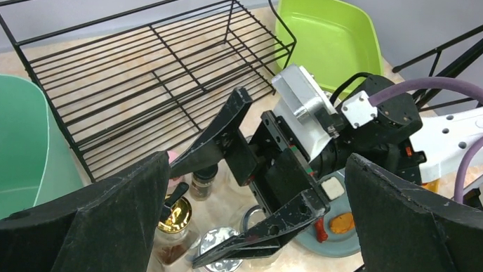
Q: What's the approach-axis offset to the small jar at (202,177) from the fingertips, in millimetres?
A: Around 157 mm to go.
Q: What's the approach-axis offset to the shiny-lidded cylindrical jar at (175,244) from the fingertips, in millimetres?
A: Around 20 mm to go.
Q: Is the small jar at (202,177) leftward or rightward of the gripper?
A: Easy: left.
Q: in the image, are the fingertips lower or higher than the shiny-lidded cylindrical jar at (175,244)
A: The fingertips are higher in the image.
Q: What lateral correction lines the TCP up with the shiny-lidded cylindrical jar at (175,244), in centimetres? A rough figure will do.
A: About 8 cm to the left, I think.
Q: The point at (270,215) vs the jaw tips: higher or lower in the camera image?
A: The point at (270,215) is lower in the camera image.
